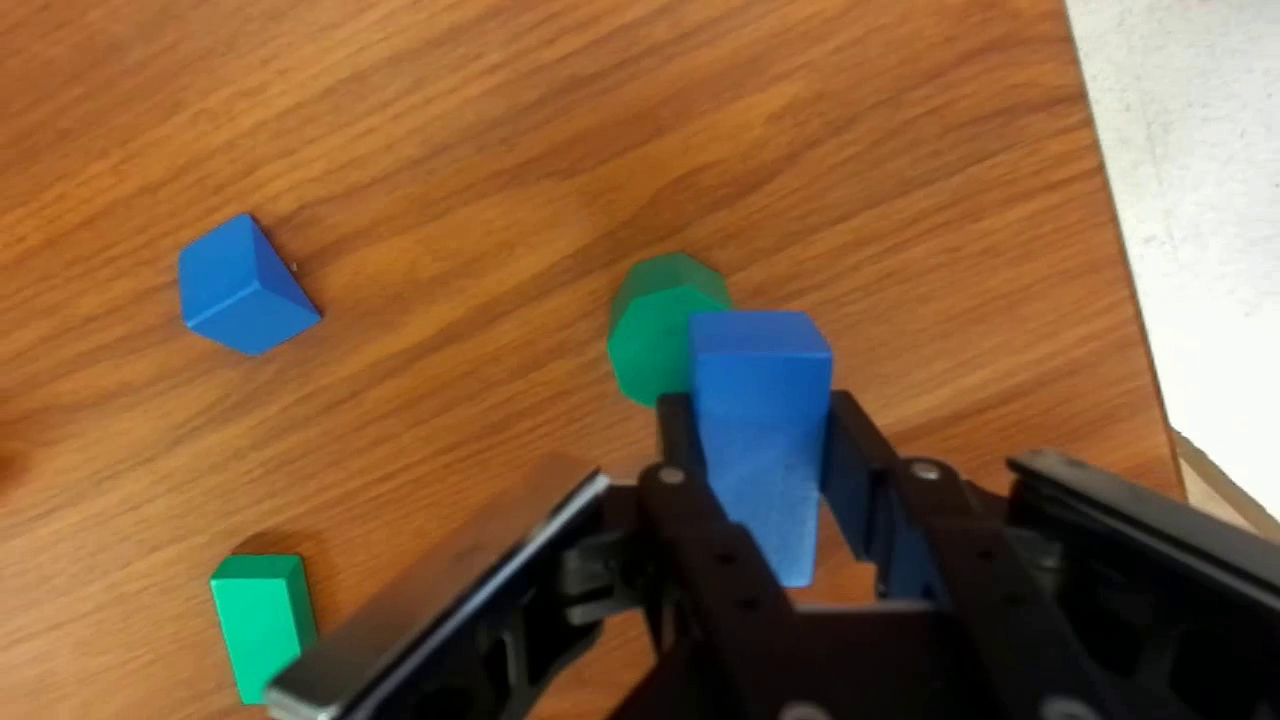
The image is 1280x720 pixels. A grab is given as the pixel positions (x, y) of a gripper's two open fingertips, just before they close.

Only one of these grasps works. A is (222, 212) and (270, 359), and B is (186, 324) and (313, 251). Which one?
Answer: B

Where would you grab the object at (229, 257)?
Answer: [[176, 302], [320, 275]]

